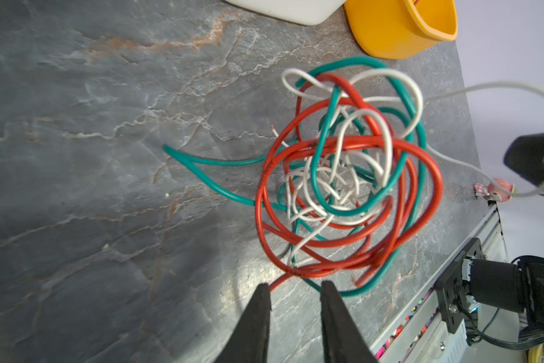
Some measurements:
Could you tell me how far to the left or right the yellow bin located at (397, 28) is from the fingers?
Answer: 4.3in right or so.
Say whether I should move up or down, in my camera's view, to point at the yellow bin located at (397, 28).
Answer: In the picture, up.
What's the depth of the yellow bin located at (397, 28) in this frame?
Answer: Around 8.0in.
